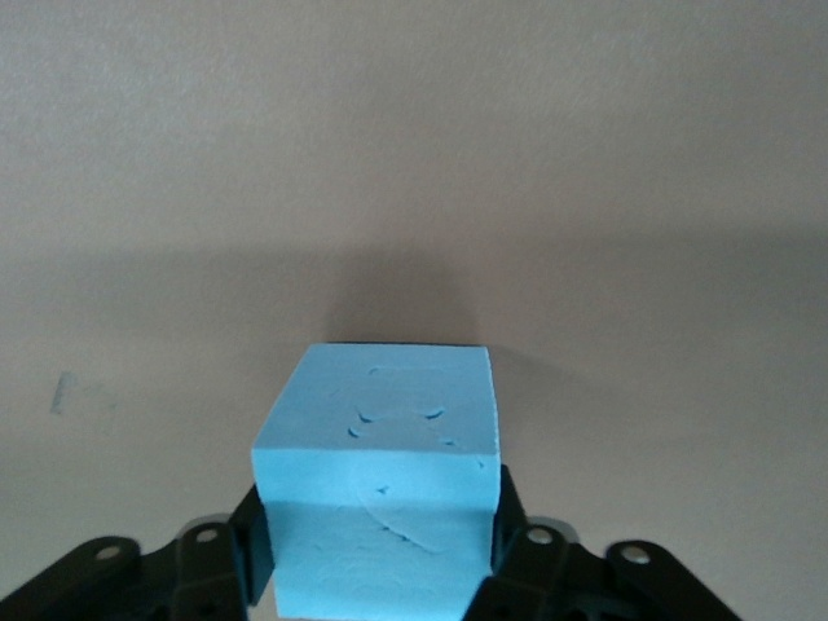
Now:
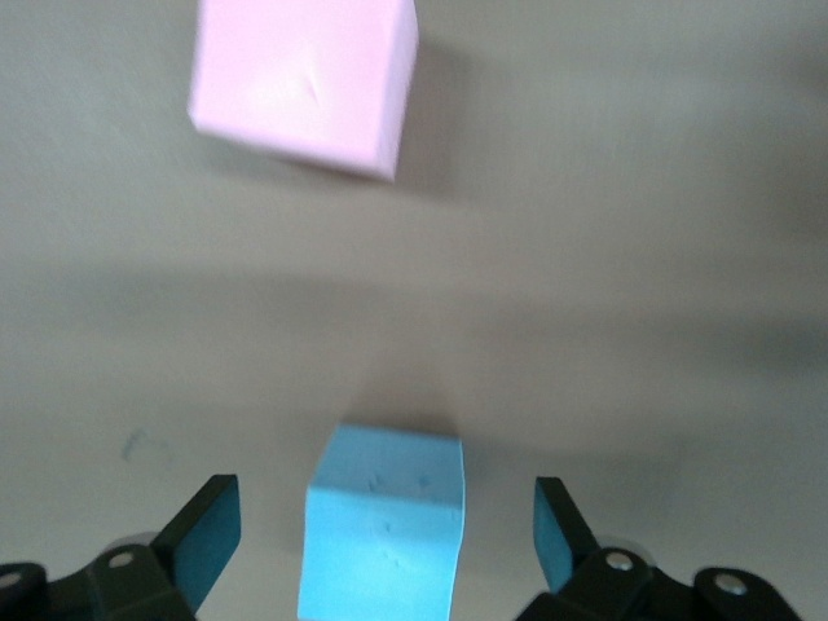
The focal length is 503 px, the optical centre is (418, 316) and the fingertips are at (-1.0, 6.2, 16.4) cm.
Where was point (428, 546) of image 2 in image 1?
[448, 510]
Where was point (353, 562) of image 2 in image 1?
[342, 541]
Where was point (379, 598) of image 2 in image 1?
[387, 588]
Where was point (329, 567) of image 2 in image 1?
[309, 551]
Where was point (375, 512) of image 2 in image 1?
[361, 473]
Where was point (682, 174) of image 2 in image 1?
out of view
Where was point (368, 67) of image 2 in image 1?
out of view
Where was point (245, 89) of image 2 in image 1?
out of view
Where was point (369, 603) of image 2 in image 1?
[375, 593]
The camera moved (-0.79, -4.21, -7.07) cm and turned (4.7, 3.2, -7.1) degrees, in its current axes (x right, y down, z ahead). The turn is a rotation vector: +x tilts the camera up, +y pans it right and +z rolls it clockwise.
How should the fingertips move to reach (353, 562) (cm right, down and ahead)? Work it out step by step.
In image 1: (342, 541)
Lens distortion: small
Corrected for the turn = (342, 541) rotated by (-4.7, -3.2, 7.1) degrees = (278, 582)
Shift in x = 278 − 353 = -75 px
Pixels from centre = 278 − 418 = -140 px
Depth = (focal length × move right − pixels from centre × move ahead) / shift = (503 × (-0.79) − (-140) × (-7.07)) / (-75) = (-397.37 − 989.8) / (-75) = -1387.17 / (-75) = 18.5 cm
Right of the camera = (x − centre x) × depth / focal length = (353 − 418) × 18.5 / 503 = -2.4 cm
Down from the camera = (y − centre y) × depth / focal length = (562 − 316) × 18.5 / 503 = 9.0 cm
From the fingertips = (right, down, depth) − fingertips = (-2.4, 9.0, 18.5) − (-1.0, 6.2, 16.4) = (-1.4, 2.8, 2.1) cm
Would closing now pinch that exact spot? no
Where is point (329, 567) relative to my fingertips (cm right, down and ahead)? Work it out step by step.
In image 1: (309, 551)
Lens distortion: small
Corrected for the turn = (309, 551) rotated by (-4.7, -3.2, 7.1) degrees = (241, 589)
Shift in x = 241 − 329 = -88 px
Pixels from centre = 241 − 418 = -177 px
Depth = (focal length × move right − pixels from centre × move ahead) / shift = (503 × (-0.79) − (-177) × (-7.07)) / (-88) = (-397.37 − 1251.39) / (-88) = -1648.76 / (-88) = 18.7 cm
Right of the camera = (x − centre x) × depth / focal length = (329 − 418) × 18.7 / 503 = -3.3 cm
Down from the camera = (y − centre y) × depth / focal length = (567 − 316) × 18.7 / 503 = 9.3 cm
From the fingertips = (right, down, depth) − fingertips = (-3.3, 9.3, 18.7) − (-1.0, 6.2, 16.4) = (-2.3, 3.1, 2.3) cm
Would closing now pinch that exact spot? no
